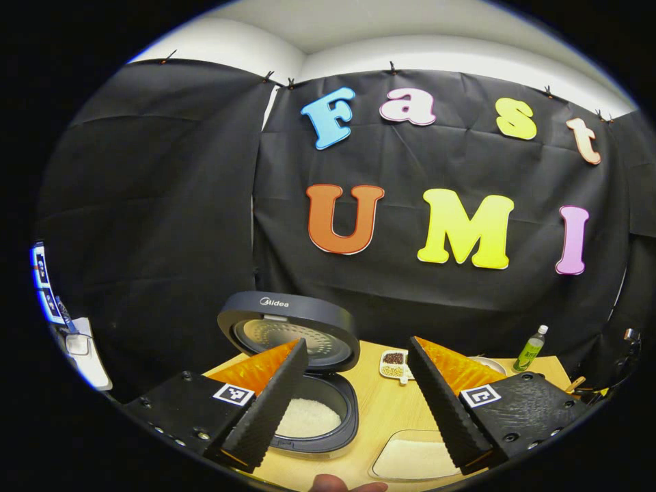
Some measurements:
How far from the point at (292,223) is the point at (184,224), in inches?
about 18.3 in

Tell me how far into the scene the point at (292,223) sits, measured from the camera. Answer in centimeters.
about 88.0 cm

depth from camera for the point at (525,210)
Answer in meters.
about 0.510 m

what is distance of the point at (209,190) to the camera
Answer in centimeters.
about 78.4 cm

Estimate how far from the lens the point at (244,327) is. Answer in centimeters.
about 30.1 cm

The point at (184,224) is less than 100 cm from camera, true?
yep

